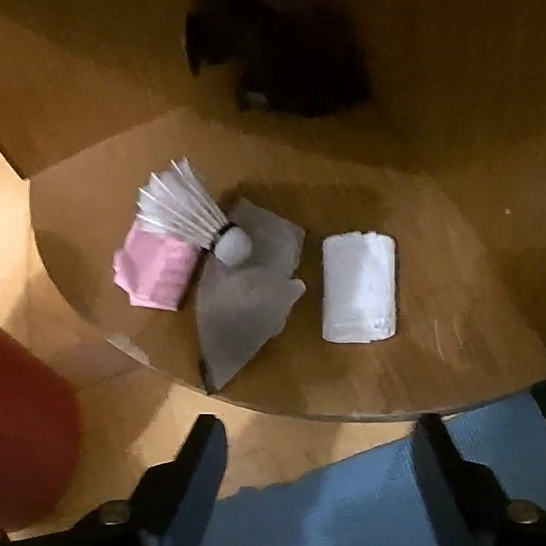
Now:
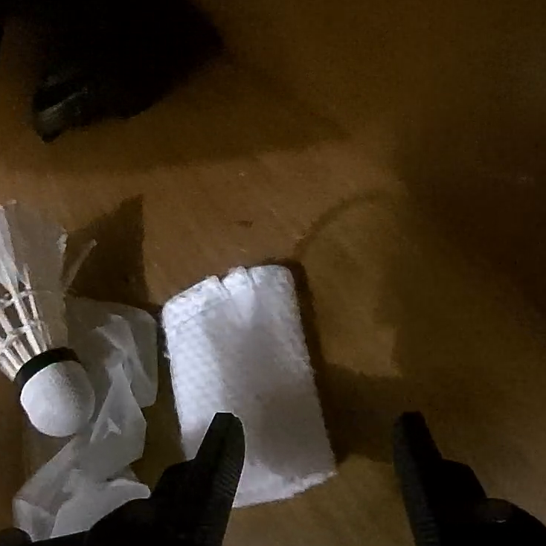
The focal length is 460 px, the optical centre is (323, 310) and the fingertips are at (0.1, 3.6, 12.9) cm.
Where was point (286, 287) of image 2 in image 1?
[391, 249]
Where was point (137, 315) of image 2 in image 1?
[298, 229]
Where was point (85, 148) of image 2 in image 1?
[273, 124]
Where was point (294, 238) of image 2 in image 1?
[399, 222]
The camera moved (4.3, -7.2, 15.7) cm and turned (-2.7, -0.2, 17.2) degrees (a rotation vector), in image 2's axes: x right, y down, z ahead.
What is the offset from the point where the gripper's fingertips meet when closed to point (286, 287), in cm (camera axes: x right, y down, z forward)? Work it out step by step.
Match in image 1: (391, 249)
Lens distortion: small
Without the rotation = (391, 249) rotated by (2.7, 0.2, -17.2) degrees = (369, 209)
Parallax in x = 369 - 286 = 83 px
Pixels from centre = 369 - 323 = 46 px
Depth = (focal length * move right - pixels from centre * move ahead) / parallax = (460 * 4.3 - 46 * 15.7) / 83 = (1978 - 722.2) / 83 = 1255.8 / 83 = 15.1 cm
Right of the camera = (x - centre x) * depth / focal length = (286 - 323) * 15.1 / 460 = -1.2 cm
Down from the camera = (y - centre y) * depth / focal length = (287 - 310) * 15.1 / 460 = -0.8 cm
From the fingertips = (right, down, depth) - fingertips = (-1.2, -0.8, 15.1) - (0.1, 3.6, 12.9) = (-1.3, -4.4, 2.2) cm
Would the fingertips close on that exact spot? no
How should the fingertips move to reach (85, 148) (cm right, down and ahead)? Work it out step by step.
Match in image 1: (273, 124)
Lens distortion: too large to triangulate
Estimated depth ~ 23.5 cm
Right of the camera ~ -14.2 cm
Down from the camera ~ -9.7 cm
From the fingertips = (right, down, depth) - fingertips = (-14.2, -9.7, 23.5) - (0.1, 3.6, 12.9) = (-14.3, -13.3, 10.6) cm
Would the fingertips close on that exact spot? no
